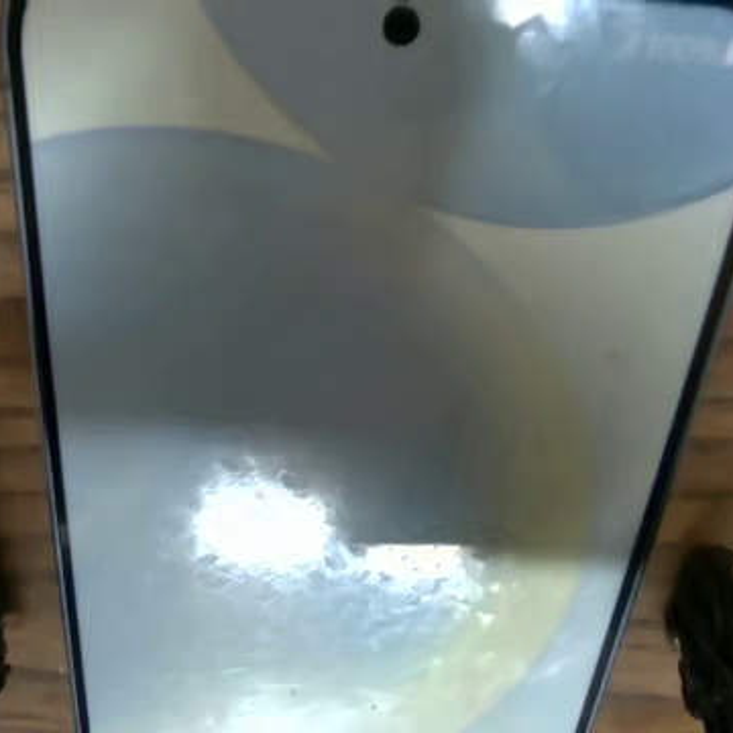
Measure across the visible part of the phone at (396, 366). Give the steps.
Real size ≈ 8.0 cm
Edge pixels: (37, 366), (703, 366)
Apparent size = 703 − 37 = 666 px
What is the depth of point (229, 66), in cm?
6.6
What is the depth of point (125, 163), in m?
0.070
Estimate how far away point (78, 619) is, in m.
0.095
